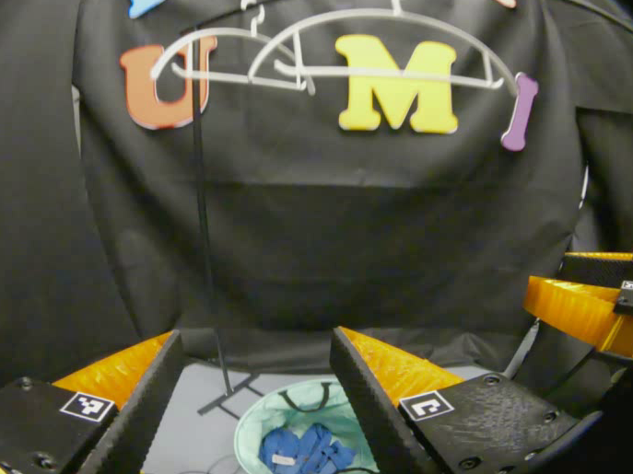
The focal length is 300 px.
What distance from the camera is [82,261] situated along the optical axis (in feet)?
2.248

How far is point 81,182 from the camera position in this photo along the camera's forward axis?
25.39 inches

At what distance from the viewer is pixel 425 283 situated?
0.894 meters

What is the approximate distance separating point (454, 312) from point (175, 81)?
4.049 feet

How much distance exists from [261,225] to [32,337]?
81.1 cm

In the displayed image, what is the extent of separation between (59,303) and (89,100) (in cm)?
71.7

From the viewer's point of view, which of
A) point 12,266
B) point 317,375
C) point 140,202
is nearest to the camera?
point 12,266

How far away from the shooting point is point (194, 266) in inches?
34.94

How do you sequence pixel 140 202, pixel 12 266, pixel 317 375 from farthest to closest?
pixel 317 375
pixel 140 202
pixel 12 266

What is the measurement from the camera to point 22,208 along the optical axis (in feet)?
1.547

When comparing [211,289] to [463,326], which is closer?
[211,289]

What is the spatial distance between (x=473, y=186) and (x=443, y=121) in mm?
227

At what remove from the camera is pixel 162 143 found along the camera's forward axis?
69.8 centimetres

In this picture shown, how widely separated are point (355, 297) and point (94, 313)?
0.847 meters

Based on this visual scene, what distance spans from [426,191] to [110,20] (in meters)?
1.110

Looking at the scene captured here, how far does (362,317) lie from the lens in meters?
0.933

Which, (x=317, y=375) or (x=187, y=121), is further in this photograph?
(x=317, y=375)

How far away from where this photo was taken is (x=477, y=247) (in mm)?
852

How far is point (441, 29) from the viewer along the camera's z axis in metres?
0.595

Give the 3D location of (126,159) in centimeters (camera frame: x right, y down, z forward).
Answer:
(-54.1, -24.8, 69.1)

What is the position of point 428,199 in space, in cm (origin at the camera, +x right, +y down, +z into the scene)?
(31.4, -11.0, 76.9)

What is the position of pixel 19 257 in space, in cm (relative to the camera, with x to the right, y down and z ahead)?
(-76.3, 9.1, 47.6)
